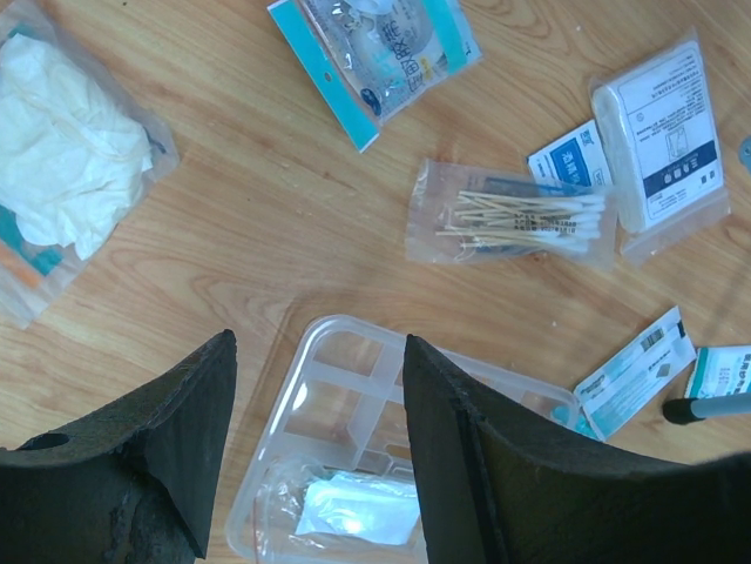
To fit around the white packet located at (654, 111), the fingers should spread 7 centimeters.
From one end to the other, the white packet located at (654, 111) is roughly 12 centimeters.
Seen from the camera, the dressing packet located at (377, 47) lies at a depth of 25 centimeters.
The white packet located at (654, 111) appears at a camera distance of 30 centimeters.
